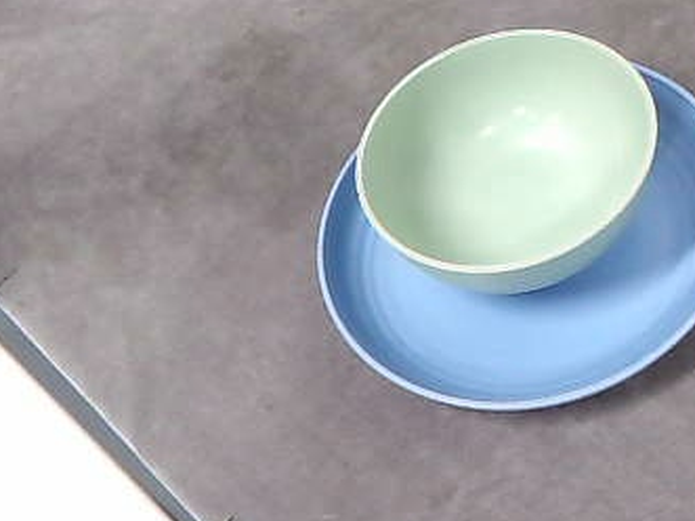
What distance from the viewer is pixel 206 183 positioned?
55.2cm

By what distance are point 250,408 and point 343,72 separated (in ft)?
0.699

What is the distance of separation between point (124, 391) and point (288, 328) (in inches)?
3.60

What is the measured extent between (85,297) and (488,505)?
0.859 ft

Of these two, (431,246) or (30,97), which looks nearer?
(431,246)

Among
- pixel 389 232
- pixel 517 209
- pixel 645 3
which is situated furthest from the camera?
pixel 645 3

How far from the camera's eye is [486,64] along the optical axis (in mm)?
466

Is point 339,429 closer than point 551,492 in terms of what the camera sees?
No

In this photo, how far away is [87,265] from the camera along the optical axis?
547 millimetres

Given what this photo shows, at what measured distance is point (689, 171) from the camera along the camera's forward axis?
435 millimetres

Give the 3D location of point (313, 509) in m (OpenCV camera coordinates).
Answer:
(-0.015, 0.113, 0.422)

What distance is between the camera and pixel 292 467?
43.7 cm

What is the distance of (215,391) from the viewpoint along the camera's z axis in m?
0.474

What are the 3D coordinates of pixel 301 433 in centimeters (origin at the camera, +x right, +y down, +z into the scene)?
(-2.2, 8.2, 44.5)

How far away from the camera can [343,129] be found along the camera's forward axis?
0.541m

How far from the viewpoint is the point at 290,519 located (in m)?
0.423

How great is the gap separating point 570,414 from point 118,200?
299mm

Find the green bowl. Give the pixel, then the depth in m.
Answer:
(509, 156), 0.475 m
